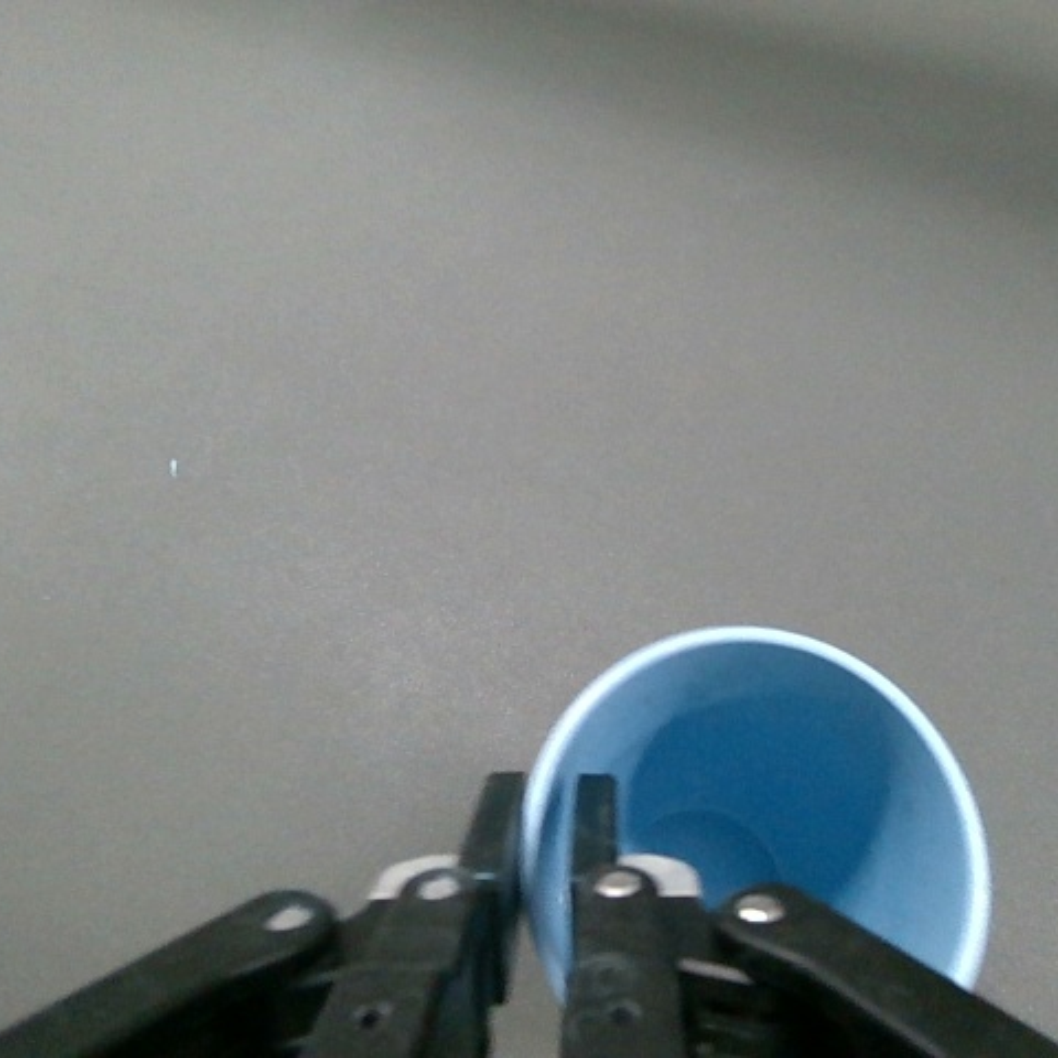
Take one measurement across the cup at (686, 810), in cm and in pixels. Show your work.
Actual size ~ 7.8 cm
Endpoints: (523, 815), (975, 803)
Apparent size = sqrt((975 - 523)**2 + (815 - 803)**2) = 452 px
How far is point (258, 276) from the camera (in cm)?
39.3
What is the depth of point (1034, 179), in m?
0.385
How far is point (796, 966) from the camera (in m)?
0.101
